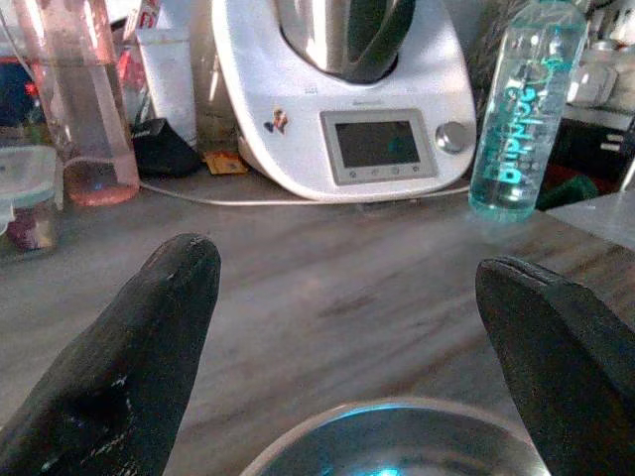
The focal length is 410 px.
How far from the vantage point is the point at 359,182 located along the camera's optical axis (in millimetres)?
419

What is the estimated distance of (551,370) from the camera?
72 millimetres

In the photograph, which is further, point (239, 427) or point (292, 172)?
point (292, 172)

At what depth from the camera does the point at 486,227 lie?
41.4 centimetres

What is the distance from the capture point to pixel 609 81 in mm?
596

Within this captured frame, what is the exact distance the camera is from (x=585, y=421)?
0.064m

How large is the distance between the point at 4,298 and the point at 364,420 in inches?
10.60

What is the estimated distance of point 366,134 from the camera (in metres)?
0.438

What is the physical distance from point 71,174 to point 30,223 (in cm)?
10.8

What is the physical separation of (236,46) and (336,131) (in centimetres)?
13.6

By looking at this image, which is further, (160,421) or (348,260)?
(348,260)

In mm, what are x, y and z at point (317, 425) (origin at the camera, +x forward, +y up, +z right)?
(164, -77, -2)

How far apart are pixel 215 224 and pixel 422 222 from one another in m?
0.208

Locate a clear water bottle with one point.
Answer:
[520, 110]

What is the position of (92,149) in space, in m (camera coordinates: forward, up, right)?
(0.415, 0.091, -0.237)

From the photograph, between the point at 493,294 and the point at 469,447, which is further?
the point at 469,447

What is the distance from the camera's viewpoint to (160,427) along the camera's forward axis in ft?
0.227

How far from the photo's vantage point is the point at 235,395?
0.216 metres
